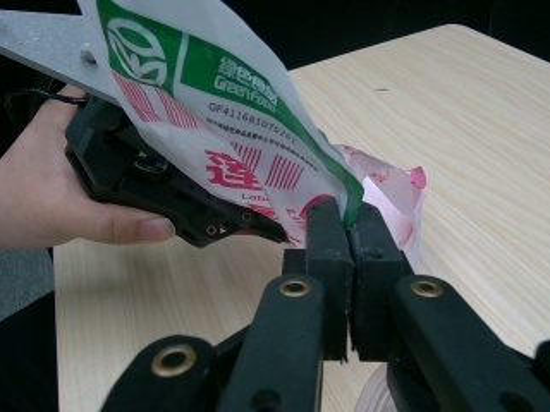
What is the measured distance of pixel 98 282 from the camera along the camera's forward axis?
301 millimetres

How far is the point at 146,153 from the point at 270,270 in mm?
139

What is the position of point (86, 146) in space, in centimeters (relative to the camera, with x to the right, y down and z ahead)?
(-8.6, -2.7, 17.8)

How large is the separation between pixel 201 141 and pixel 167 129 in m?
0.013

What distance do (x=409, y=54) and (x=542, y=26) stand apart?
1.155 meters

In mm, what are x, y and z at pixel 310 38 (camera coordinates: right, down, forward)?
(93, -434, 960)

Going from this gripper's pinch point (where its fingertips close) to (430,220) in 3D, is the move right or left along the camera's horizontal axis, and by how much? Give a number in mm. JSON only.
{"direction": "right", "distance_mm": 110}

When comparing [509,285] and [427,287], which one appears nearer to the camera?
[427,287]

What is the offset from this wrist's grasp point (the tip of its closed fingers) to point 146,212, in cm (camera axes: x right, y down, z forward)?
(-8.3, -0.5, 8.4)

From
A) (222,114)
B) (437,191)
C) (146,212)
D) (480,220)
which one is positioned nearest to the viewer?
(222,114)

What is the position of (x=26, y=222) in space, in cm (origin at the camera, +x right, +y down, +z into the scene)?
(-12.8, 0.8, 20.3)

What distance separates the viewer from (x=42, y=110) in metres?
0.205

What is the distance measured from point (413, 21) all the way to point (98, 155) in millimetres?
1354

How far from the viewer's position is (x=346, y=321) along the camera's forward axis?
8.0cm

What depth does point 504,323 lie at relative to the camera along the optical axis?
232 mm

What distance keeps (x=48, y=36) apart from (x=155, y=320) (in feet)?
0.650

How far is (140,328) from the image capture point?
26.8 cm

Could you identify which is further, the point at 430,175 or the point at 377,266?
the point at 430,175

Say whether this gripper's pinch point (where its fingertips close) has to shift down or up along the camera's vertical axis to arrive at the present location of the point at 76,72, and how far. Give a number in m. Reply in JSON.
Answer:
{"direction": "up", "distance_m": 0.053}

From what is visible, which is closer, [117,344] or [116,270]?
[117,344]

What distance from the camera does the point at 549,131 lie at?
35.6 centimetres

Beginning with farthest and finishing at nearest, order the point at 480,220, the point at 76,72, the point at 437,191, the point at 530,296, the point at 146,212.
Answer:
the point at 437,191
the point at 480,220
the point at 530,296
the point at 146,212
the point at 76,72

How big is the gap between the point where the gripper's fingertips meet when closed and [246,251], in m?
0.197

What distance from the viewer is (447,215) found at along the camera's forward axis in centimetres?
29.9

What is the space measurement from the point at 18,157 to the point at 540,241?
0.349m

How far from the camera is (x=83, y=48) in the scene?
0.427 ft

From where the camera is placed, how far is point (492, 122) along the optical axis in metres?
0.376
